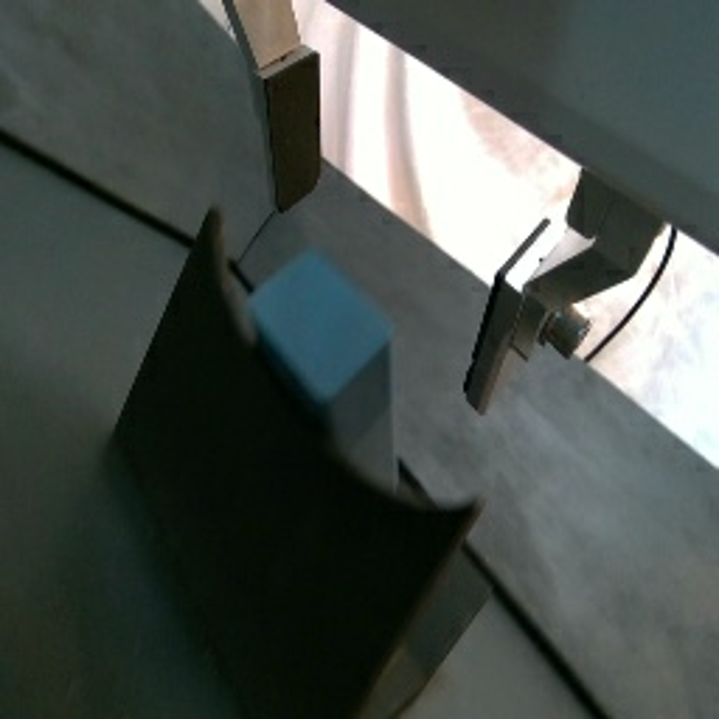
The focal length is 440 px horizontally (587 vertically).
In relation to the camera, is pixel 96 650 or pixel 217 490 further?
pixel 217 490

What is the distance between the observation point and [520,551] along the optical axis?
309mm

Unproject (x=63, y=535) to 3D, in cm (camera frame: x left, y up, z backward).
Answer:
(8.1, -3.6, -12.2)

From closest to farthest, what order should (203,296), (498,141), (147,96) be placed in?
(203,296) → (147,96) → (498,141)

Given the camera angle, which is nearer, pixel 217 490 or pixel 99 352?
pixel 217 490

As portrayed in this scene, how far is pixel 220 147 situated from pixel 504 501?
391 mm

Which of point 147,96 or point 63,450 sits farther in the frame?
point 147,96

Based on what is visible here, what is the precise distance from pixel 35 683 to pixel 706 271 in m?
0.572

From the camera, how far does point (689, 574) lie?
302 millimetres

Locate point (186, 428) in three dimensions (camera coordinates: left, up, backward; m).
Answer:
(0.055, -0.016, -0.147)

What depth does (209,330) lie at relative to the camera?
147 millimetres

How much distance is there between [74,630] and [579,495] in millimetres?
333

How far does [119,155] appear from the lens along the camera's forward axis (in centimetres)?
37.8

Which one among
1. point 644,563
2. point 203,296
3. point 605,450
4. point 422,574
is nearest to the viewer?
point 422,574

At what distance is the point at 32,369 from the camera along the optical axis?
163 millimetres

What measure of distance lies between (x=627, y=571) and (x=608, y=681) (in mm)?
63

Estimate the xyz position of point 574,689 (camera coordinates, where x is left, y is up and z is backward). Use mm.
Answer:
(-137, -151, -268)

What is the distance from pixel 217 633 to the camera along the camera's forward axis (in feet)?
0.416

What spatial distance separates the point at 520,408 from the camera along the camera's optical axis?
378 millimetres

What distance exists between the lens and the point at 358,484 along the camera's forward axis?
10.9cm

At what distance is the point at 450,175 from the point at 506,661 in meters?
0.525

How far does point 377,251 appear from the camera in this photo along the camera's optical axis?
1.640ft

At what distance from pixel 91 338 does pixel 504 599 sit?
275mm
